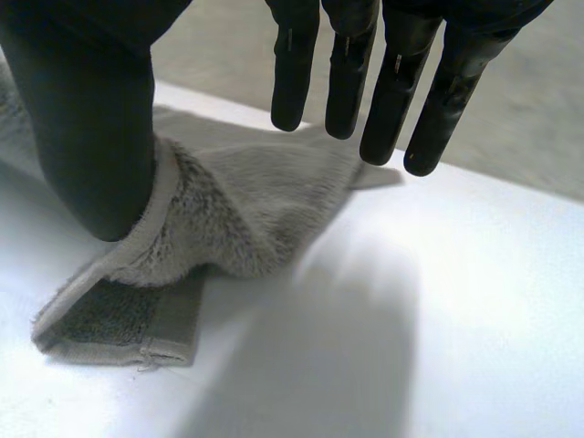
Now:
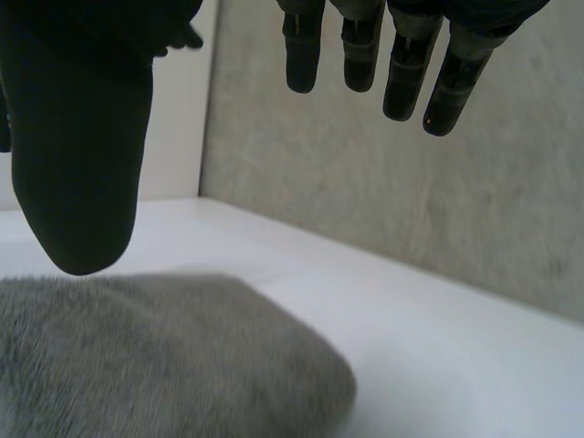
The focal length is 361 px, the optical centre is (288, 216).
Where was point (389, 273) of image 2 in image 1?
[236, 112]
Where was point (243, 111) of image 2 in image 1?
out of view
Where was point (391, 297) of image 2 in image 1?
[230, 126]
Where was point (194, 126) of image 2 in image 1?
out of view
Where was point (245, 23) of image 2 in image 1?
out of view
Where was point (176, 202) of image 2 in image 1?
out of view
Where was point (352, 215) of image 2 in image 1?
[203, 58]
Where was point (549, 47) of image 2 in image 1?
out of view
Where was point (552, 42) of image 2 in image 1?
out of view
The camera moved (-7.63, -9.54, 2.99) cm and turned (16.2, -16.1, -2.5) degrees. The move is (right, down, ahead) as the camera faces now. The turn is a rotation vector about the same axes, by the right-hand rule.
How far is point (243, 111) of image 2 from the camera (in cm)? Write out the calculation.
Same point in image 1: out of view, so can't triangulate
Estimated depth ≈ 85.3 cm
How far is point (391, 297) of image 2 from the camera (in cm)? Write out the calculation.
Same point in image 1: (230, 126)
Lens distortion: small
With the camera's turn undone = (230, 126) rotated by (-16.2, 16.1, 2.5) degrees = (335, 230)
Disparity in y = 230 - 297 = -67 px
Pixels from centre = 230 - 216 = 14 px
Depth = (focal length · move down - pixels from centre · move ahead) / disparity = (361 · (-9.54) - 14 · 2.99) / (-67) = (-3443.94 - 41.86) / (-67) = -3485.8 / (-67) = 52.0 cm
